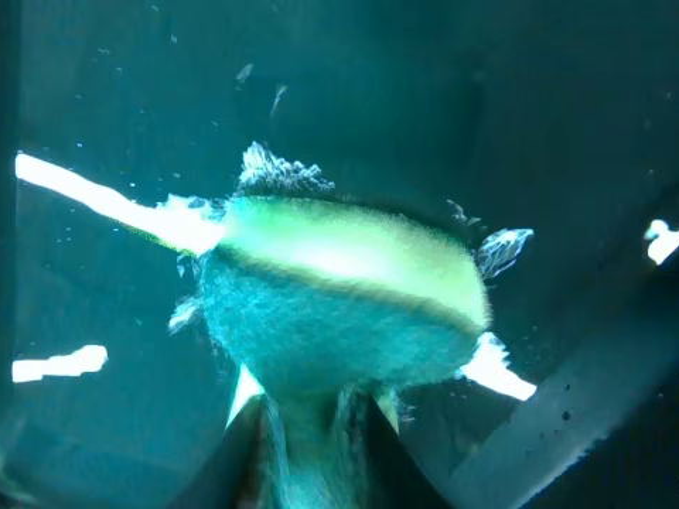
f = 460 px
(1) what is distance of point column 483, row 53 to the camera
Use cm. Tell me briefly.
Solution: Maybe 8.3 cm.
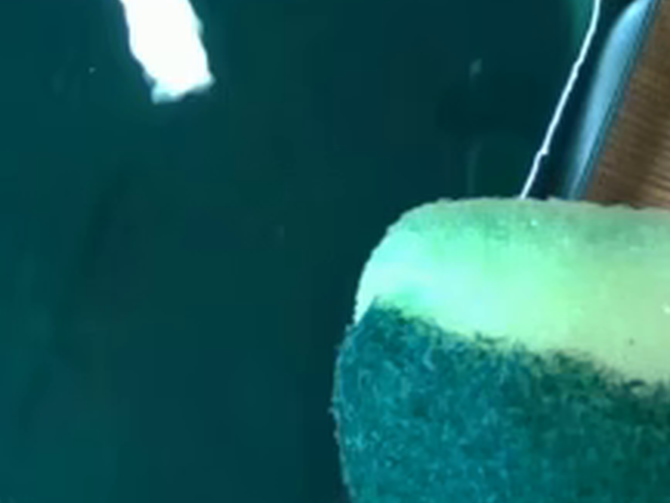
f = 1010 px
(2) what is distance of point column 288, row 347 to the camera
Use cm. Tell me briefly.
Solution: Maybe 23.8 cm.
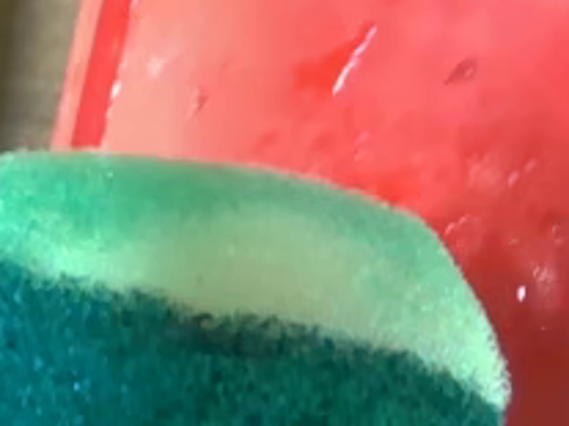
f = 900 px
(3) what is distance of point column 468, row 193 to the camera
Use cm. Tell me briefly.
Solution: Maybe 25.9 cm.
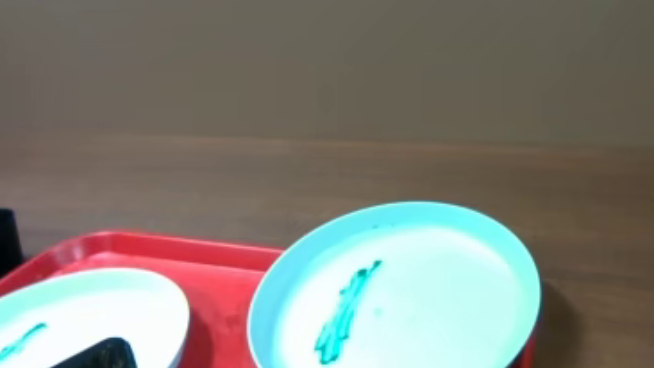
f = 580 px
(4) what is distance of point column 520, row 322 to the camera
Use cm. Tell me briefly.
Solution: Maybe 33.8 cm.
